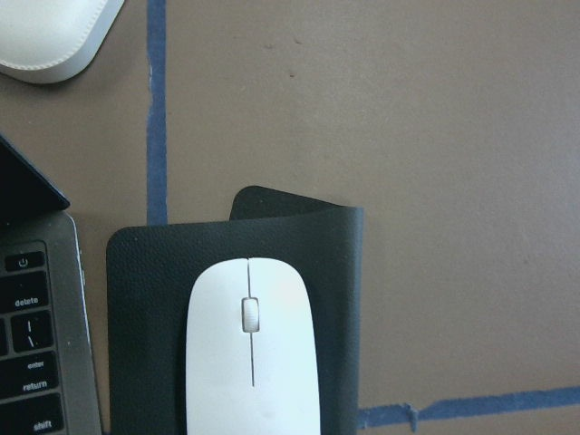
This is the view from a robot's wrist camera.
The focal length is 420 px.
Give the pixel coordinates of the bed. not in frame
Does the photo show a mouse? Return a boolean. true
